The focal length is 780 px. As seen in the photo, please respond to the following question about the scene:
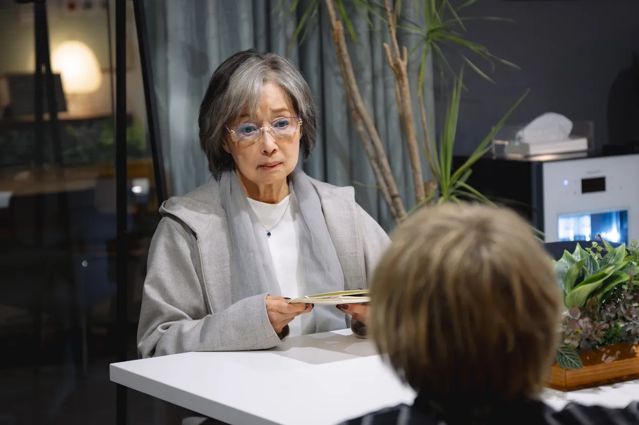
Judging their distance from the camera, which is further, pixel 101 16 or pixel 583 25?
pixel 583 25

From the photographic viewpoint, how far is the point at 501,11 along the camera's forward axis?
3.88 meters

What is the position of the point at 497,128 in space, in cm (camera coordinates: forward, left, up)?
(324, -74, 35)

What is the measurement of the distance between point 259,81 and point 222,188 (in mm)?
307

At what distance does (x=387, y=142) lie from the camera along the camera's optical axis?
3.49 m

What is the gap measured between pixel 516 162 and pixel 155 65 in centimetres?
158

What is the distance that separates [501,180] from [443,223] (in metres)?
2.76

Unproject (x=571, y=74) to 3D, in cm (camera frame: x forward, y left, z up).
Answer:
(406, -130, 71)

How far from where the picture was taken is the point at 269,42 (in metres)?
3.23

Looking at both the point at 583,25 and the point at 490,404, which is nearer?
the point at 490,404

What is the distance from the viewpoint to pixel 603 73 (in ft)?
13.6

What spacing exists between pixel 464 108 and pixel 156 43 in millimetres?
1571

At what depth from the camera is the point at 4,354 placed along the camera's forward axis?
2.73m

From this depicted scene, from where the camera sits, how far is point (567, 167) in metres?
3.34

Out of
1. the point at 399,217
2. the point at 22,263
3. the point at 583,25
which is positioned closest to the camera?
the point at 22,263

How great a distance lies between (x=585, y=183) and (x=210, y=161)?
1.88m

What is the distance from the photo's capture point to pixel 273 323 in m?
1.79

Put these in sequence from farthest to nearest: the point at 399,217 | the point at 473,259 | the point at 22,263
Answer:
the point at 399,217 > the point at 22,263 > the point at 473,259

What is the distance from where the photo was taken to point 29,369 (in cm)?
280

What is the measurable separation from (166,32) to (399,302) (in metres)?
2.45

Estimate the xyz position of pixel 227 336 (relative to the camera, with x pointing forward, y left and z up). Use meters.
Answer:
(1.79, 0.21, -0.28)

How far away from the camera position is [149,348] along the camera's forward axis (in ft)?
6.37
